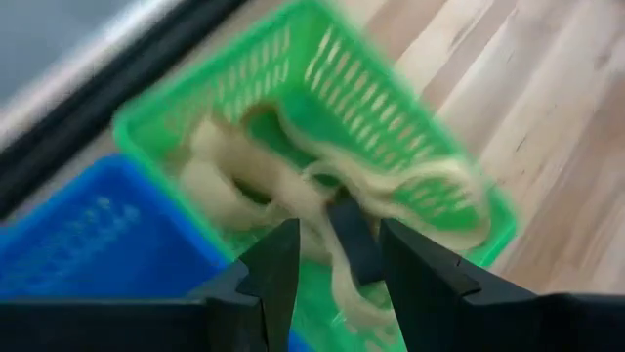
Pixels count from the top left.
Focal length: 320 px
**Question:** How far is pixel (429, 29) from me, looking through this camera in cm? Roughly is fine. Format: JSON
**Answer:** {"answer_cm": 23}

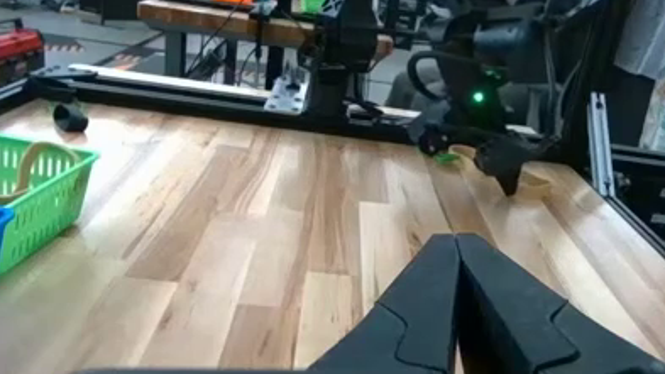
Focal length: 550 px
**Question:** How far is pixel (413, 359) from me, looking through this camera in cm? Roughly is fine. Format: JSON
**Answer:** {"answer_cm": 6}

